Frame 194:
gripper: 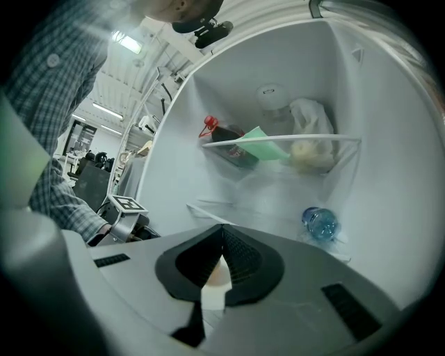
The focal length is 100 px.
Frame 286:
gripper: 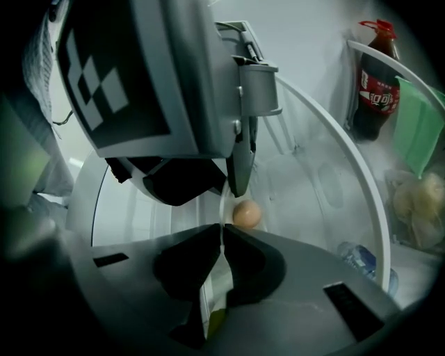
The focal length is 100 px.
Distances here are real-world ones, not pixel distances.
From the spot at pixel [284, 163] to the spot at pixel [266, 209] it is 172 mm.
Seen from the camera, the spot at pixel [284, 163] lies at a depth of 338 mm.
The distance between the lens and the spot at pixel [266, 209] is 332 mm.
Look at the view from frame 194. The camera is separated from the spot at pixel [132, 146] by 1269 mm.
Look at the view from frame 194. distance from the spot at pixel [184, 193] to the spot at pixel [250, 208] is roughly 307 mm
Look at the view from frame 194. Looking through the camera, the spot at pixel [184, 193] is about 309 mm away.
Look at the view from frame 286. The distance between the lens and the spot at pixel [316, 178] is 258 mm.
